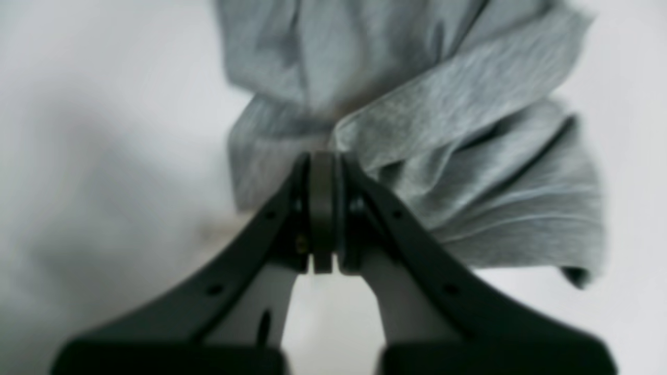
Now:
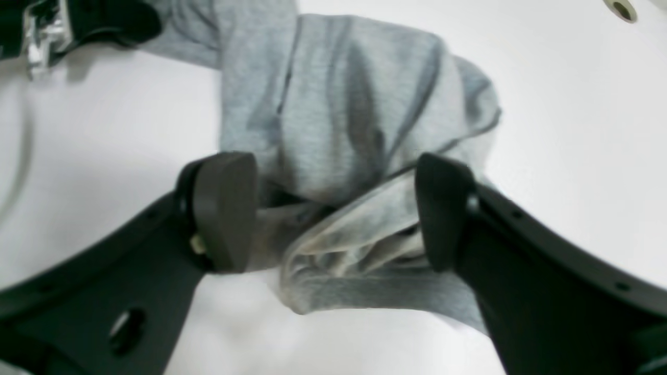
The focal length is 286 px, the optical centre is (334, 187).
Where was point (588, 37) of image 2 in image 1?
out of view
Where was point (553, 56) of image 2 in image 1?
out of view
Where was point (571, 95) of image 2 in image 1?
[642, 30]
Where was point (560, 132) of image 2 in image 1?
[625, 75]
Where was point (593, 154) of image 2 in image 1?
[660, 105]
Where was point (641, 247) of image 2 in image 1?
out of view
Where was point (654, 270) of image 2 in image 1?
out of view
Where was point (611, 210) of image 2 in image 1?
out of view
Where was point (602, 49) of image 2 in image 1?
out of view
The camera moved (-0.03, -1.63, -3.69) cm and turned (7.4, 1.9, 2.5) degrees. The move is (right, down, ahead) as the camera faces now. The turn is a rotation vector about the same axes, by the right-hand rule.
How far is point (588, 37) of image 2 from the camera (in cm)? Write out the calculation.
In image 1: out of view, so can't triangulate
Estimated depth ≈ 34.1 cm
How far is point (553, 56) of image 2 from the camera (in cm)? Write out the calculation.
In image 1: out of view, so can't triangulate
Estimated depth ≈ 32.5 cm
